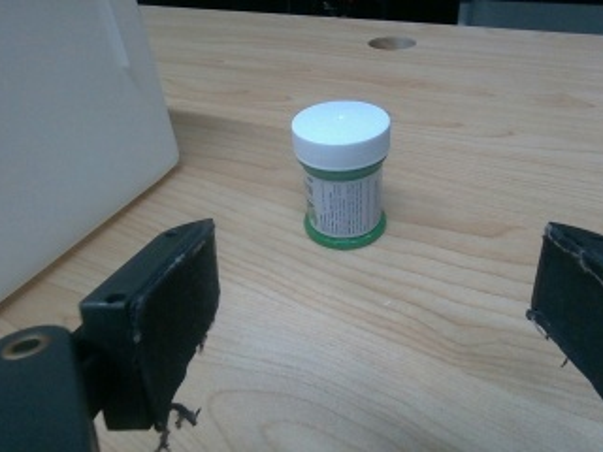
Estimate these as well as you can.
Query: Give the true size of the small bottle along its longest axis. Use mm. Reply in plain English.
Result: Roughly 64 mm.
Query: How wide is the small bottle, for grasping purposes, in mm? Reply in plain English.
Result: Somewhere near 31 mm.
